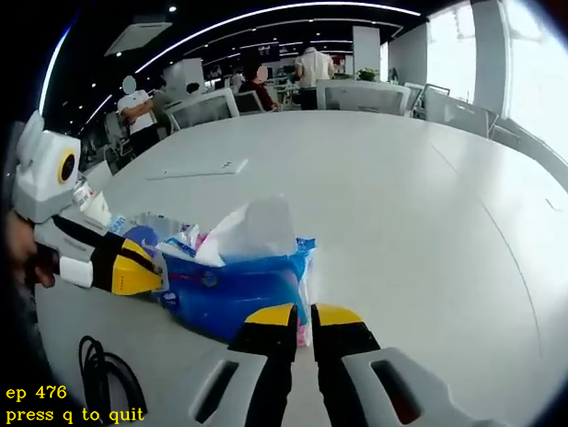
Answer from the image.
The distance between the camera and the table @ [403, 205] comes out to 0.243 m.
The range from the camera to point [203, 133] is 0.732 m.
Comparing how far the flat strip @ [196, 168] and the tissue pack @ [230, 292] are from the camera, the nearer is the tissue pack.
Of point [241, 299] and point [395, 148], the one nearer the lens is point [241, 299].
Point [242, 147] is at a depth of 0.486 m.
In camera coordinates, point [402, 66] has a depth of 2.656 m.
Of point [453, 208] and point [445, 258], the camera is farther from point [453, 208].
